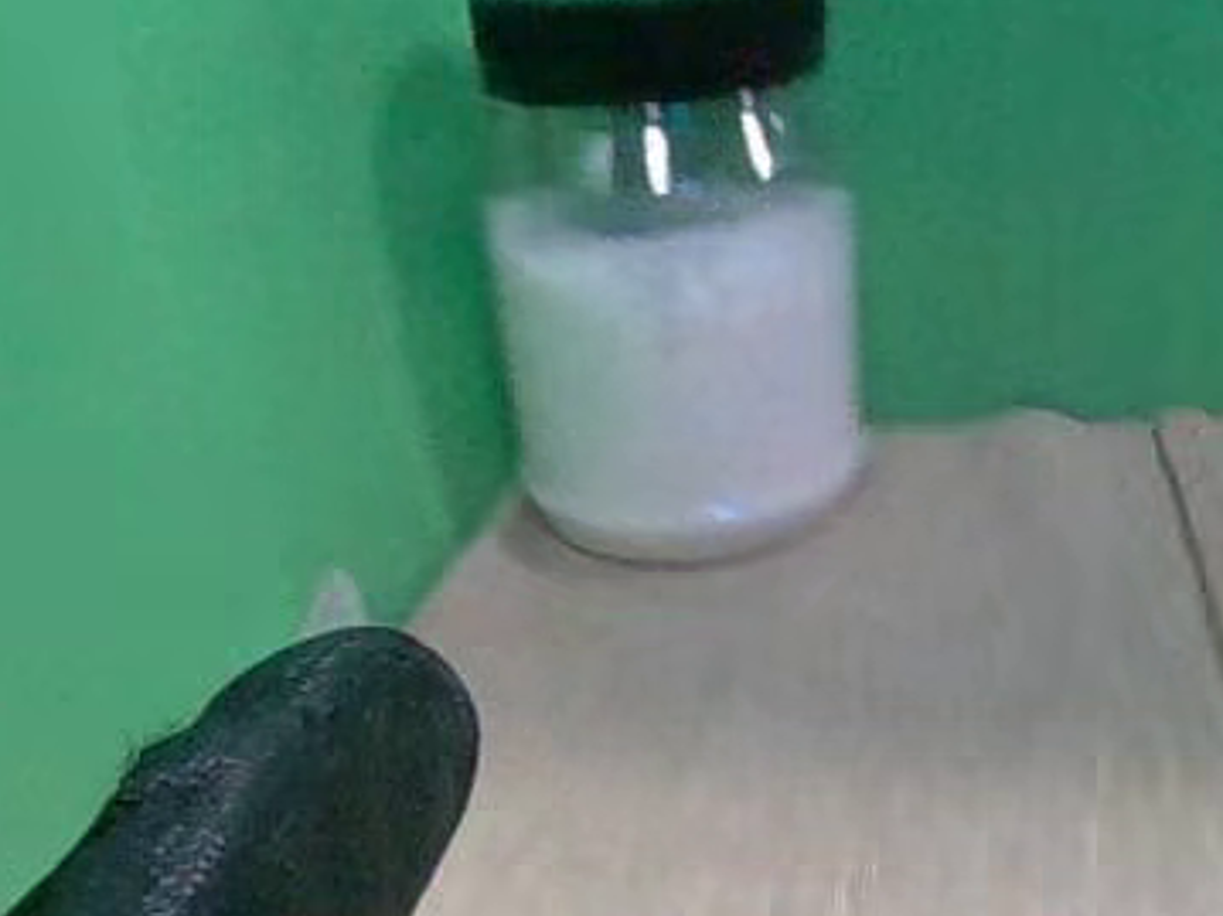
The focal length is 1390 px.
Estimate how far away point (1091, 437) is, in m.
0.451
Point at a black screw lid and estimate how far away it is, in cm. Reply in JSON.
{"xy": [696, 49], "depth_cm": 33.0}
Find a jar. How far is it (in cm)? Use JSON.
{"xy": [669, 216], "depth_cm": 34.6}
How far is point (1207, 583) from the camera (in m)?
0.376
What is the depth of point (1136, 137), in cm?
41.6
